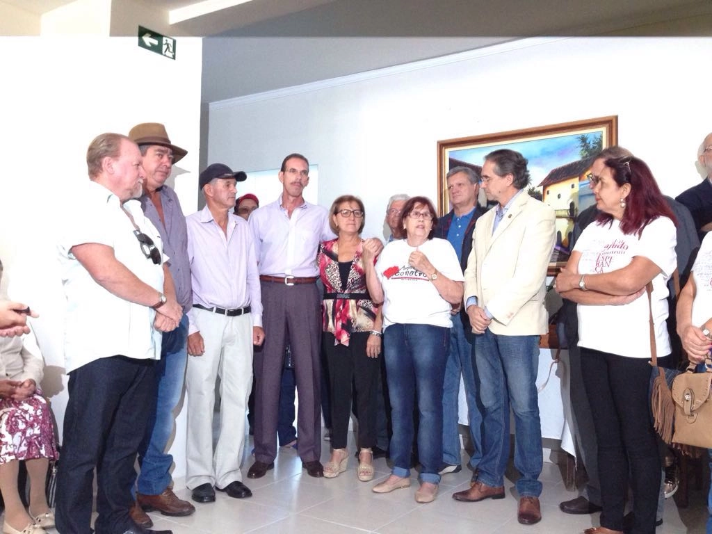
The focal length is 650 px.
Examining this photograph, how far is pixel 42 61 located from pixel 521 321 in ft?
8.94

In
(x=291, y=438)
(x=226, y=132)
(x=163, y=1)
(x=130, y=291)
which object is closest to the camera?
(x=130, y=291)

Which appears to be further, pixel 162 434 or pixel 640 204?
pixel 162 434

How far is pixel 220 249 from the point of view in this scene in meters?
3.33

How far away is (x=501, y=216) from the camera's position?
316cm

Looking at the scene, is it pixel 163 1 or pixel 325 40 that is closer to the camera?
pixel 163 1

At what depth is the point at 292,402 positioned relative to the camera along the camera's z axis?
4.47 m

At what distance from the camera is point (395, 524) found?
9.48ft

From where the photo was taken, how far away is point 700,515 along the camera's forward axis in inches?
123

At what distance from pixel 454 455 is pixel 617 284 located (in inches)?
67.2

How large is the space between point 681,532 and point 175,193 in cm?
280

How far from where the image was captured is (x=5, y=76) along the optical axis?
3.33 m

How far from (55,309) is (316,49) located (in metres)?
2.82

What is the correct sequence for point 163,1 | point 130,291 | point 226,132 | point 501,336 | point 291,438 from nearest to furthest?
1. point 130,291
2. point 501,336
3. point 163,1
4. point 291,438
5. point 226,132

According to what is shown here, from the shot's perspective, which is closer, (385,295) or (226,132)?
(385,295)

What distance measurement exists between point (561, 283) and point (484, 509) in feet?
3.91

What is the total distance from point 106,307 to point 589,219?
2249 mm

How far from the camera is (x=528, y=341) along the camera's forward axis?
2975mm

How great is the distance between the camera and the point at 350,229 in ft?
12.0

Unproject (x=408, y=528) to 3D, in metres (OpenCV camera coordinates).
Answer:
(0.23, 1.15, 2.85)

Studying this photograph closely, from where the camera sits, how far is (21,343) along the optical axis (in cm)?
303

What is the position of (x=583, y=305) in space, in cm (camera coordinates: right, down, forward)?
(92, 16, 263)

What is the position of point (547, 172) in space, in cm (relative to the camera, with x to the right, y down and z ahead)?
(136, -67, 460)
